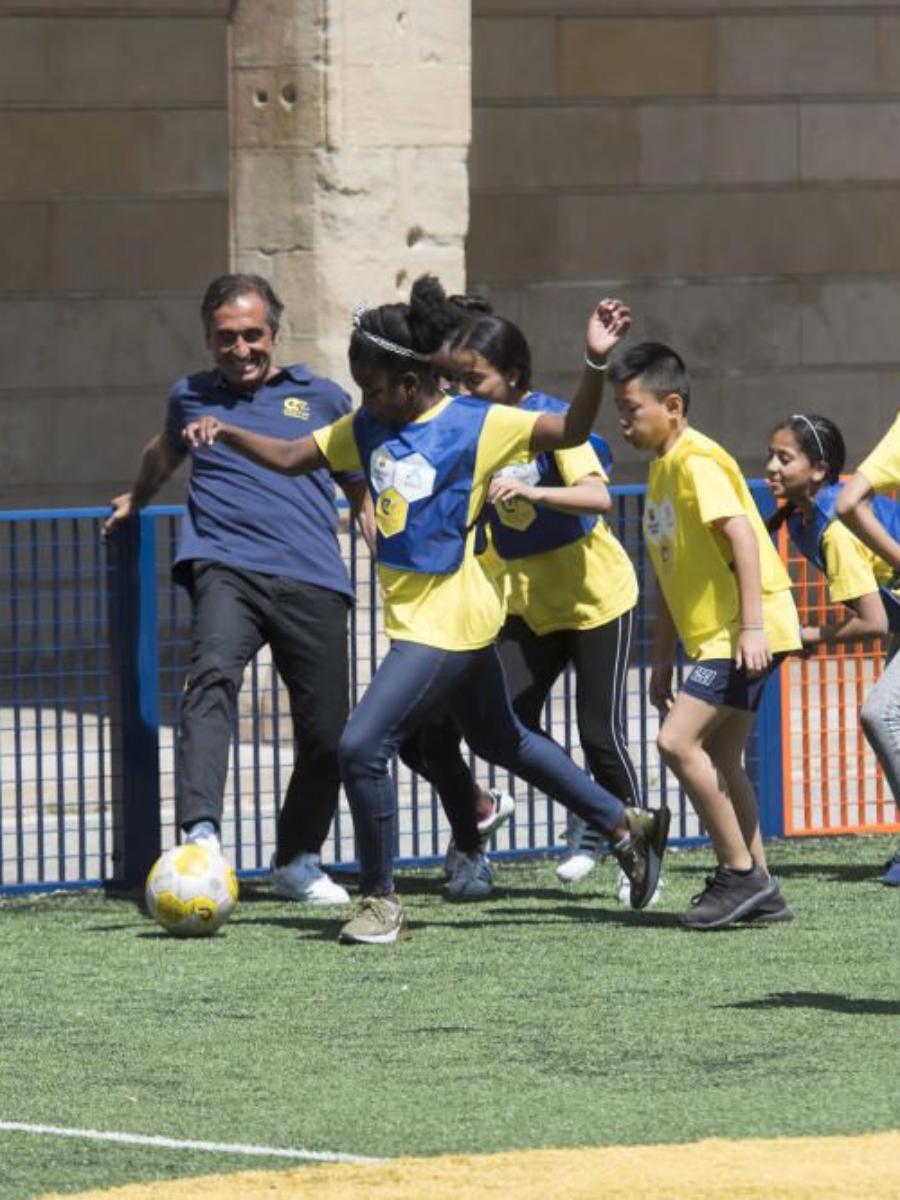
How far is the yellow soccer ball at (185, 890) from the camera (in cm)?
1965.6
